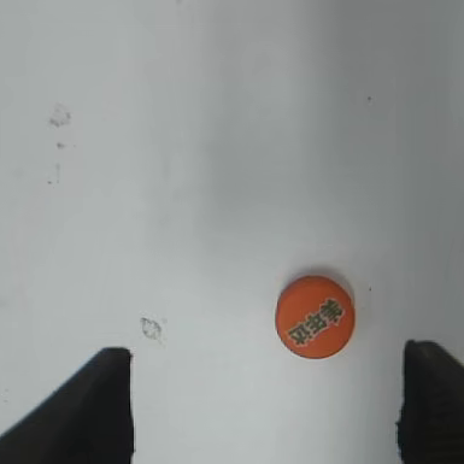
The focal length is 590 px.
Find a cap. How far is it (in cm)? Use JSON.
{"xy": [313, 313], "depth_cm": 21.4}
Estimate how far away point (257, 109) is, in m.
0.213
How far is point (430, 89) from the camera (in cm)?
20.7
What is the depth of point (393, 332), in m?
0.224
